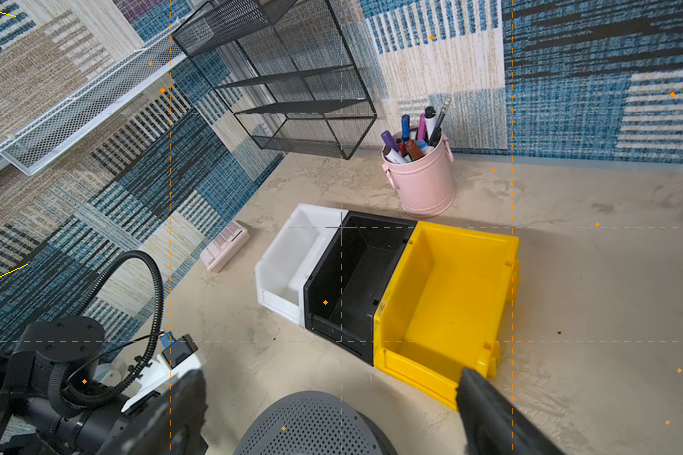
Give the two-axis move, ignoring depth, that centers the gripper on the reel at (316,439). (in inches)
0.6 inches to the left; 9.4 inches down

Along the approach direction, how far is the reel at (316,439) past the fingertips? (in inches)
About 4.6 inches

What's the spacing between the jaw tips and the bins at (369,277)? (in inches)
About 15.3 inches

